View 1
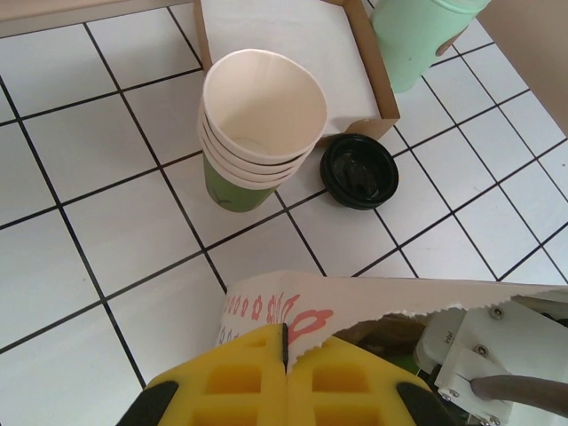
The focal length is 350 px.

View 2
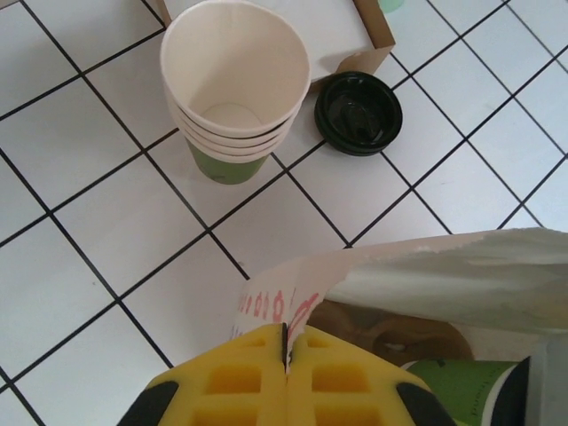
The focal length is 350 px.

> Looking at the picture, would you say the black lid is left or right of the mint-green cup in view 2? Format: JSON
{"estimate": "right"}
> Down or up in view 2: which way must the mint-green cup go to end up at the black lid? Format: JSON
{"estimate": "up"}
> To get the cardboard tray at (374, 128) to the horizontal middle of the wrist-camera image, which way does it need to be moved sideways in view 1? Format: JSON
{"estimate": "left"}
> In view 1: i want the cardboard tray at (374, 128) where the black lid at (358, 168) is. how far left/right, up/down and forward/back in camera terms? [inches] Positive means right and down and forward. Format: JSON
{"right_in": -0.7, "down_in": 1.8, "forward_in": 0.1}
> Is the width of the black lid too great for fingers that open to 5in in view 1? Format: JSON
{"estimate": false}
